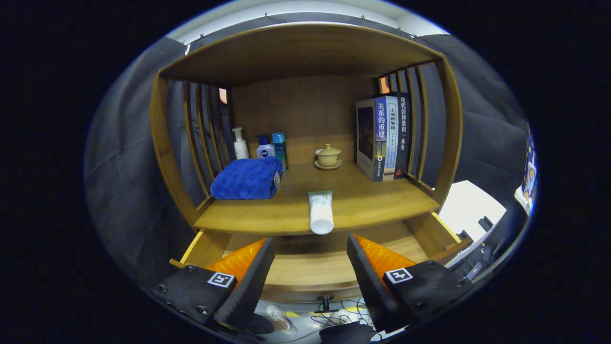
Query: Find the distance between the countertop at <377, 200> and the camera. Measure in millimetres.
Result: About 322 millimetres.
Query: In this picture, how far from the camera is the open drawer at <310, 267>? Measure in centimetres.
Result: About 29.6 centimetres.
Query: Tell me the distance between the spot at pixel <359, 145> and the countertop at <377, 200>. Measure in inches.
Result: About 10.2 inches.
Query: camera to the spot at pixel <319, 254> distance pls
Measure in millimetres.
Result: About 333 millimetres.
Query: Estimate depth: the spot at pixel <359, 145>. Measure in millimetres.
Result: About 505 millimetres.
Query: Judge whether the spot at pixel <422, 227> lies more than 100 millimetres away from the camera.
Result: Yes.
